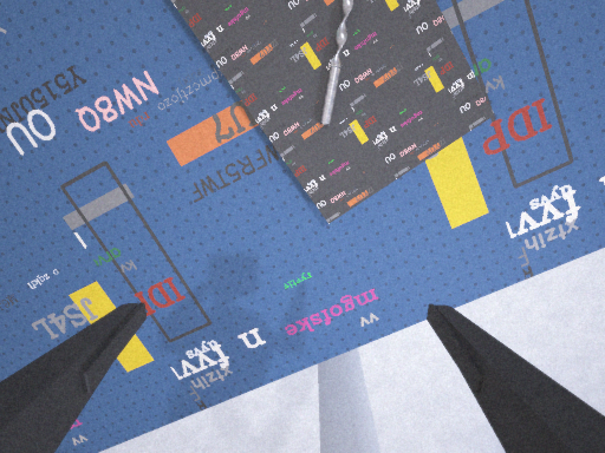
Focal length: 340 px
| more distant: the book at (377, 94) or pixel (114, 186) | Pixel (114, 186). |
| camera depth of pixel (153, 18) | 259 millimetres. |
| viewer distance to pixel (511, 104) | 271 millimetres. |
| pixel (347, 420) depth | 512 millimetres. |
